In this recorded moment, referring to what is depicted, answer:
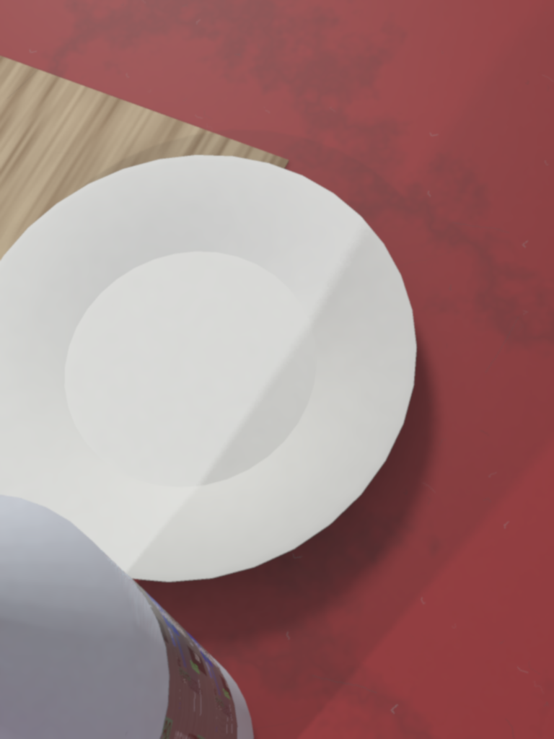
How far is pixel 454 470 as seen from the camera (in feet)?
1.446

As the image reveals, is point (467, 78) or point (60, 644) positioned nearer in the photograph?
point (60, 644)

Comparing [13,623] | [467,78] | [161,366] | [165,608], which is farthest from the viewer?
[467,78]

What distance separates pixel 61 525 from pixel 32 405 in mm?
218

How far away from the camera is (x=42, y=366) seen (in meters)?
0.468

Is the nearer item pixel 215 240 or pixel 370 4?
pixel 215 240

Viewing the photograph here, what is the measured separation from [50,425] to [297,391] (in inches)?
3.87

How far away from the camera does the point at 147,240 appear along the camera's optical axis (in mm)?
486

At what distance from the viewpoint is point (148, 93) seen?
1.722ft

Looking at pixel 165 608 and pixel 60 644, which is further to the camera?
pixel 165 608

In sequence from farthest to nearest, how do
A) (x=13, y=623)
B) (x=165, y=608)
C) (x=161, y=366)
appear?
(x=161, y=366) > (x=165, y=608) > (x=13, y=623)

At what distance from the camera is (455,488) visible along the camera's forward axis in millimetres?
438

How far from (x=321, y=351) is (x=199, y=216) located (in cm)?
8.0

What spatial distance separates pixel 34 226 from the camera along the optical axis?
484 millimetres

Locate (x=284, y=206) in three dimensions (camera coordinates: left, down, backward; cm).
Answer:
(-0.3, -6.7, -47.8)

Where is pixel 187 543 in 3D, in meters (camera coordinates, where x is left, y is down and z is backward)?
(0.033, 0.064, -0.427)

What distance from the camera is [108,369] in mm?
468

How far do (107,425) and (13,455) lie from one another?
38 millimetres

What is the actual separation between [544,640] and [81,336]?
21.6 cm

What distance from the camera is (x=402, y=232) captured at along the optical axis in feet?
1.583

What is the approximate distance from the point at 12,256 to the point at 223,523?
146 millimetres

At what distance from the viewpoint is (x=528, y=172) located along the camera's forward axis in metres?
0.487

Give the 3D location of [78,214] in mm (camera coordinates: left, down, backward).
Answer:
(83, -65, -486)
